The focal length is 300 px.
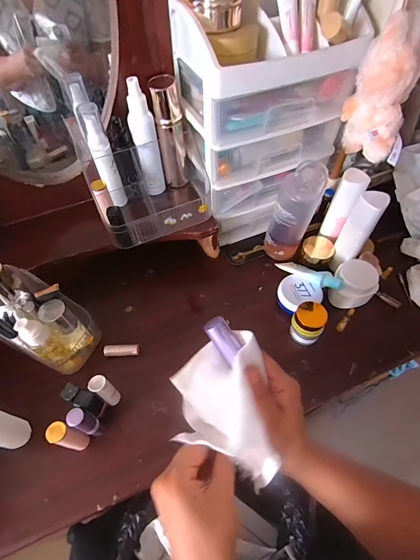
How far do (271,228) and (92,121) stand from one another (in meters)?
0.33

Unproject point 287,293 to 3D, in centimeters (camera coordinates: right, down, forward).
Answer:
(12.9, 2.4, 50.4)

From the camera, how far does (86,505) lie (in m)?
0.35

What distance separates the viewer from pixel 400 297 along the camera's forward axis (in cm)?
52.6

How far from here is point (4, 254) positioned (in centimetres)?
52.2

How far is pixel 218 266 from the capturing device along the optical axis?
571 mm

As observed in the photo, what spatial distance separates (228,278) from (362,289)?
0.724 feet

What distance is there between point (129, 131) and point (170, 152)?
0.257 ft

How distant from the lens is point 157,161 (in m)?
0.53

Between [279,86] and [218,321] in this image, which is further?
[279,86]

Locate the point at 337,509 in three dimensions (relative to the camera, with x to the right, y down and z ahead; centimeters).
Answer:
(12.5, 22.5, 28.0)

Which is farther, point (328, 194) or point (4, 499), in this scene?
point (328, 194)

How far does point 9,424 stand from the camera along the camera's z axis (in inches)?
14.66

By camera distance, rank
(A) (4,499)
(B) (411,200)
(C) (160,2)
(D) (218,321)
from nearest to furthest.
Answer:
1. (D) (218,321)
2. (A) (4,499)
3. (C) (160,2)
4. (B) (411,200)

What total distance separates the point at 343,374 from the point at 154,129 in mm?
482

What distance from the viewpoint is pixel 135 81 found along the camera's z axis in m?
0.43

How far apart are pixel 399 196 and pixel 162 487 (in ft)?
2.00

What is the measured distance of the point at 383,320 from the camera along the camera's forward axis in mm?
509

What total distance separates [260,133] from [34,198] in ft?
1.25

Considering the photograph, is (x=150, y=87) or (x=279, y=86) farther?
(x=150, y=87)

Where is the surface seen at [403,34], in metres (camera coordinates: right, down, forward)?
(0.227, -0.286, 0.378)

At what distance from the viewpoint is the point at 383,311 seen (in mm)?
517

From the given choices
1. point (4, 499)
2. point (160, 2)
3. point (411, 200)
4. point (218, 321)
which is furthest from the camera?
point (411, 200)
